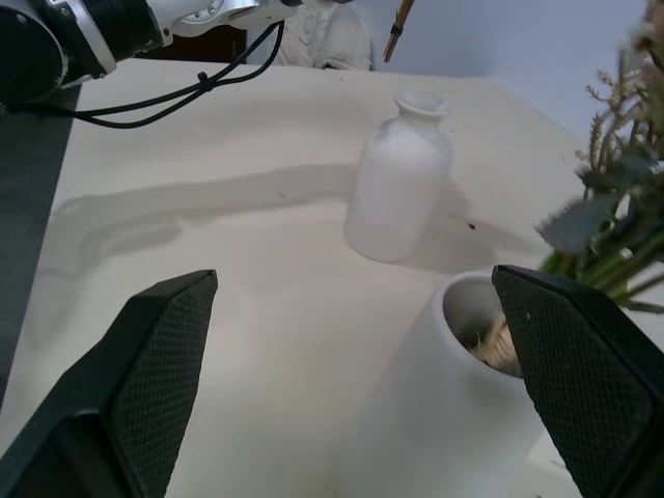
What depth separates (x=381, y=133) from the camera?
0.33m

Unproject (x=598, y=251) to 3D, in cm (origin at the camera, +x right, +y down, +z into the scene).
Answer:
(9.9, 0.1, 14.9)

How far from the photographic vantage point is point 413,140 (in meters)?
0.31

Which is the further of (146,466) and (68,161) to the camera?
(68,161)

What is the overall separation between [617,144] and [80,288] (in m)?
0.33

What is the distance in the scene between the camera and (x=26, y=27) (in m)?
0.22

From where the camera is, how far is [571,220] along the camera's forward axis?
0.15 m

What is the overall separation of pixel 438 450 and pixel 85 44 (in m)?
0.30

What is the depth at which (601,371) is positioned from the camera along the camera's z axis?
0.213 feet

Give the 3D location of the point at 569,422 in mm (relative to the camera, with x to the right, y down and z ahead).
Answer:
(43, 31, 72)

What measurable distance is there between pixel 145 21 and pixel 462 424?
0.29 meters

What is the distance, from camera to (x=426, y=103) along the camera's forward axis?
316 millimetres

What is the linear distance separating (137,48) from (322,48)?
38.19 inches

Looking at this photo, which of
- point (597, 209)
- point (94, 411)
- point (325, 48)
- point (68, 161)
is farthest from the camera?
point (325, 48)

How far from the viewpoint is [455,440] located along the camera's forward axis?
6.26 inches

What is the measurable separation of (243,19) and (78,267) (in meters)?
0.23

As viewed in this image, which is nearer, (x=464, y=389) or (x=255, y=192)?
(x=464, y=389)

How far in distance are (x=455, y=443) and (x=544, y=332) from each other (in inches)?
3.91

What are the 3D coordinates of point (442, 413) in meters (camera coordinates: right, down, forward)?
(0.045, 0.064, 0.158)

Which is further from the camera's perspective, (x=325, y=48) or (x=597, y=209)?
(x=325, y=48)

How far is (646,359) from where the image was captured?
0.201 ft

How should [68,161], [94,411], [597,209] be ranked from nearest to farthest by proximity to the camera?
[94,411] < [597,209] < [68,161]

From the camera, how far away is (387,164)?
1.058 feet
